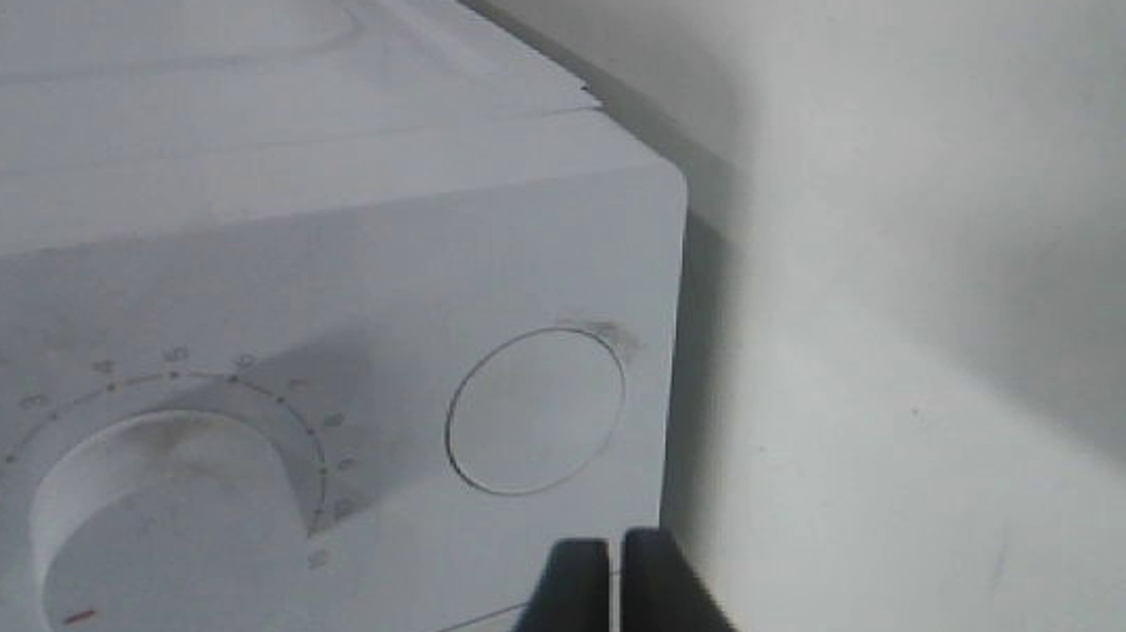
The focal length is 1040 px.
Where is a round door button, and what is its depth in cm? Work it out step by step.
Pixel: (532, 411)
Edges: (466, 481), (605, 342)
Apparent size = √((605 − 466)² + (481 − 342)²) = 197 px
Physical size ≈ 3.6 cm
Depth = focal length × physical size ÷ apparent size = 1040 × 3.6 ÷ 197 = 19.0 cm
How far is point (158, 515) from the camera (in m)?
0.15
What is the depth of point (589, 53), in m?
0.25
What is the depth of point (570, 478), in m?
0.20
